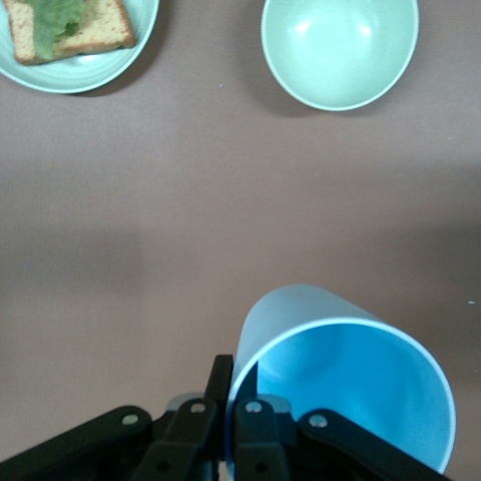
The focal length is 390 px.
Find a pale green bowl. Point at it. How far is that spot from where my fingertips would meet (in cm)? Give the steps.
Where the fingertips would meet: pixel (235, 391), depth ≈ 16.4 cm
Pale green bowl: pixel (340, 51), depth ≈ 38.0 cm
Forward = object depth - fingertip depth = 38.0 - 16.4 = 21.6 cm
Right of the fingertips ≈ 8.9 cm
Down from the fingertips ≈ -25.2 cm
Total distance = √(forward² + right² + down²) = √(21.6² + 8.9² + (-25.2)²) = 34.4 cm
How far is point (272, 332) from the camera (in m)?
0.138
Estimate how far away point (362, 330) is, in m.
0.196
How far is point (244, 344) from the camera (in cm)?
15.3
